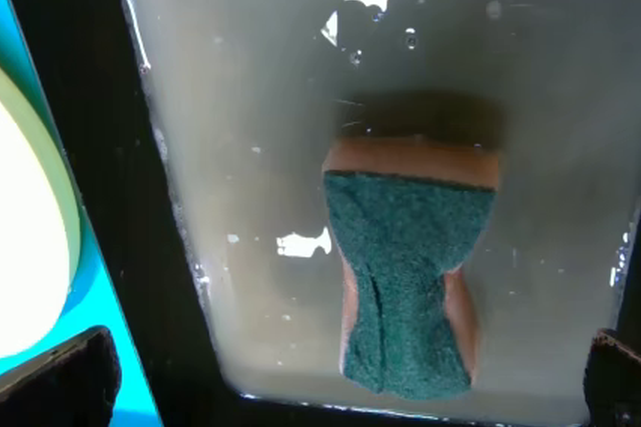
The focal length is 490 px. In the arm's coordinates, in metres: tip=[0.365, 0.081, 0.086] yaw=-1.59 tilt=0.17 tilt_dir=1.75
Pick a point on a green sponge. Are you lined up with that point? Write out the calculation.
Green sponge: at (408, 221)
Spot straight below the gripper: (384, 199)
Gap right in the image ≈ 0.008 m
Gap up in the image ≈ -0.006 m
Image right, in the arm's axes = (cos(yaw), sin(yaw)) = (cos(-1.59), sin(-1.59)) = (-0.019, -1.000)
Image up, in the arm's axes = (-sin(yaw), cos(yaw)) = (1.000, -0.019)
Move = gap right × image right + gap up × image up = 0.008 × (-0.019, -1.000) + (-0.006) × (1.000, -0.019) = (-0.006, -0.008) m
Target = tip + move = (0.365, 0.081) + (-0.006, -0.008) = (0.359, 0.073) m
Length of the move = √((-0.006)² + (-0.008)²) = 0.010 m
Lined up (within 0.02 m)? 0.010 < 0.02, so yes
